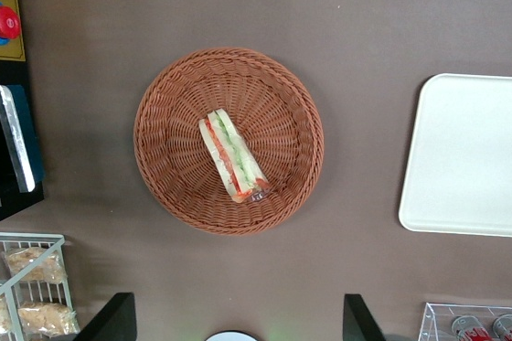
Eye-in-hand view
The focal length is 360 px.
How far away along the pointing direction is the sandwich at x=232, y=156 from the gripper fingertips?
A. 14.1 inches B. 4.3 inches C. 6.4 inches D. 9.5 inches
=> A. 14.1 inches
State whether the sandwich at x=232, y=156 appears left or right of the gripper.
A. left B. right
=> A. left
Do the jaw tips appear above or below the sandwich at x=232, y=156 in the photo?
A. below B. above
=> A. below
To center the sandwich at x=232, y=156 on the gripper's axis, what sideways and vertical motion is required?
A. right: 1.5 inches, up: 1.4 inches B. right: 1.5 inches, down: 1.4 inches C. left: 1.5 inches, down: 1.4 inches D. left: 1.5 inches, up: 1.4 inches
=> D. left: 1.5 inches, up: 1.4 inches
